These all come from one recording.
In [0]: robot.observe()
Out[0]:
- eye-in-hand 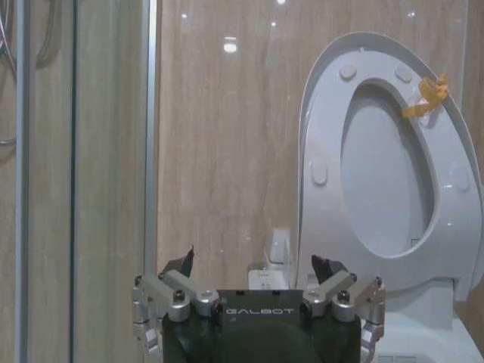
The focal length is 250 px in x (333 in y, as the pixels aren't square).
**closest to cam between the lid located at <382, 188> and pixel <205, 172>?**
The lid located at <382, 188>.

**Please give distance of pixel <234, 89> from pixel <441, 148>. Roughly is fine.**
56 cm.

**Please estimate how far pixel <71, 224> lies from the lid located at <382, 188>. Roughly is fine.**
65 cm.

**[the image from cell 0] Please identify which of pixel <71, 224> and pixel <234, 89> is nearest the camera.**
Pixel <71, 224>.

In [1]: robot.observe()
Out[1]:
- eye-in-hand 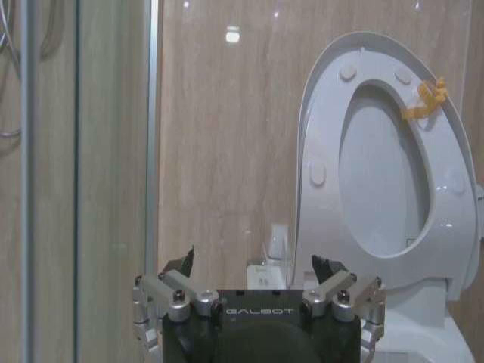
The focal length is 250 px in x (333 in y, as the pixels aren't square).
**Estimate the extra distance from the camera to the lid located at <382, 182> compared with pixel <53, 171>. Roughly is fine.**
21 cm.

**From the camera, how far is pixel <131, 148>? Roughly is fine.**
69 cm.

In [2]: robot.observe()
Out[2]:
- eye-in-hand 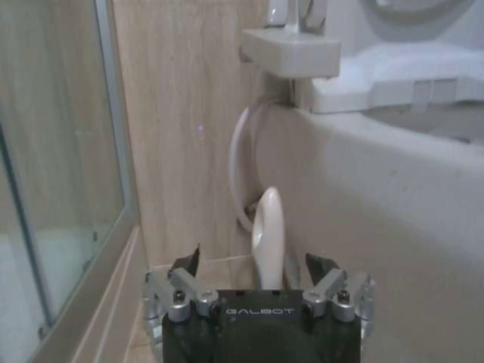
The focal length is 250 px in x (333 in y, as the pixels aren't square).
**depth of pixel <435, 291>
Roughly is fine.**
20 cm.

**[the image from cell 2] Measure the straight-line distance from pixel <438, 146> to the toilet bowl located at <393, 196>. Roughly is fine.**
5 cm.

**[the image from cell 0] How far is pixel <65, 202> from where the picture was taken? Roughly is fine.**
41 cm.

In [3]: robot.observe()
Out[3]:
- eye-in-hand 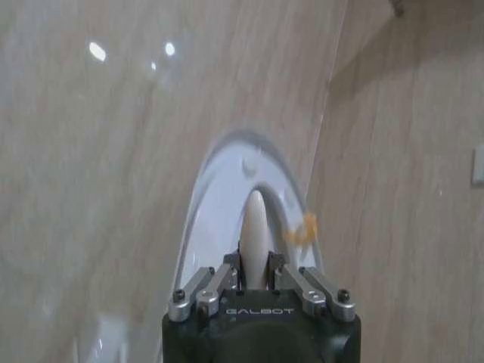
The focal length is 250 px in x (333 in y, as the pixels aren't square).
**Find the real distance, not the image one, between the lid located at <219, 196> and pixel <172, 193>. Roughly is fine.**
27 cm.

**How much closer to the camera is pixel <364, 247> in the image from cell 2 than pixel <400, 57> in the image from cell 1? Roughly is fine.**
34 cm.

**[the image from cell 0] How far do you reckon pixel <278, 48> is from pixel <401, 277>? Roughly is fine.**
62 cm.

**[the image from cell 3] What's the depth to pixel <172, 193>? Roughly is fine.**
65 cm.

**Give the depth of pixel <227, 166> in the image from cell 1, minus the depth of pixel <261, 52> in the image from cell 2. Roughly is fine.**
48 cm.

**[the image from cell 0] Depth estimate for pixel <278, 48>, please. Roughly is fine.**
82 cm.

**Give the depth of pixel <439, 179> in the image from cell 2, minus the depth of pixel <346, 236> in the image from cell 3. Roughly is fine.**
-68 cm.

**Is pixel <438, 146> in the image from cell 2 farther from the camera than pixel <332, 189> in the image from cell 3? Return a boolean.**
False

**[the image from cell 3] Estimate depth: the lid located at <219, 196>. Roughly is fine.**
43 cm.

